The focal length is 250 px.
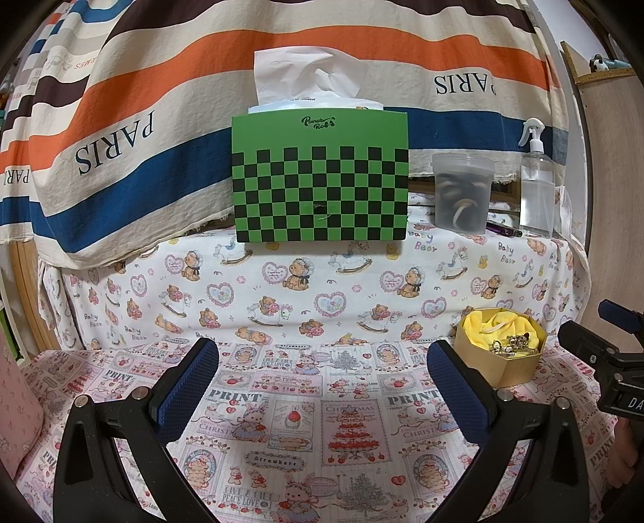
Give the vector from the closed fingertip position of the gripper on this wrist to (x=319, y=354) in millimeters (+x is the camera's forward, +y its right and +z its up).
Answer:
(155, 0, -69)

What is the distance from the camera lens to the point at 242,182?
22.2 centimetres

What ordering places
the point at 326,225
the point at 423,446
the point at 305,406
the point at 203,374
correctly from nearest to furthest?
the point at 203,374
the point at 423,446
the point at 305,406
the point at 326,225

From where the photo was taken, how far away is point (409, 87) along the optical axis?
275 mm

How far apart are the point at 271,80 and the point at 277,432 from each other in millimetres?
380

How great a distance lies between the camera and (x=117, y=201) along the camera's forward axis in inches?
8.77

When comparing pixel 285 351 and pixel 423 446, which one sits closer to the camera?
pixel 423 446

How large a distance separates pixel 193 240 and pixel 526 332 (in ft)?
1.46

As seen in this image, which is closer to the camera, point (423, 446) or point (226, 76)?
point (423, 446)

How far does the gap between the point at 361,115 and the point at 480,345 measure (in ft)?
0.94

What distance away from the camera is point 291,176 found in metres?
0.22

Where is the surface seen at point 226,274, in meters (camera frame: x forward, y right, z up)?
(0.273, -0.110, -0.007)

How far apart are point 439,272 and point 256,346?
9.76 inches

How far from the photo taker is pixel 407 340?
1.008ft

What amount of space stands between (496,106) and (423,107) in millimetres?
127

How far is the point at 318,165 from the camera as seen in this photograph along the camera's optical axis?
21.6 centimetres

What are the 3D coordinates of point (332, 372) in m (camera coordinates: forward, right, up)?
(0.255, 0.013, -0.114)

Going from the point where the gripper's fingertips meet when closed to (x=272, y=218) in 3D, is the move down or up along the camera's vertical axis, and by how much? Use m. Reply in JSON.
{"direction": "up", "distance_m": 0.084}

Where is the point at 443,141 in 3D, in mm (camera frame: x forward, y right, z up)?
(321, 197, 203)

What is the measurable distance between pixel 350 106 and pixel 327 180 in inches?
3.83

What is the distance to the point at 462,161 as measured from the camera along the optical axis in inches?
9.73

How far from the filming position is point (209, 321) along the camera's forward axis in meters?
0.29

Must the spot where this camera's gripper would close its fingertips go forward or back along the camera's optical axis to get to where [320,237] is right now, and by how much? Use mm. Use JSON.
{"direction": "forward", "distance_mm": 111}

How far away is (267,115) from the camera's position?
198 millimetres

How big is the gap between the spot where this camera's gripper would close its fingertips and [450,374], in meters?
0.07

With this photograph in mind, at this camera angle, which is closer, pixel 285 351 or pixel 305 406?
pixel 305 406

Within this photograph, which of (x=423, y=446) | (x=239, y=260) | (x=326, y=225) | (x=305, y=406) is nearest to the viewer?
(x=423, y=446)
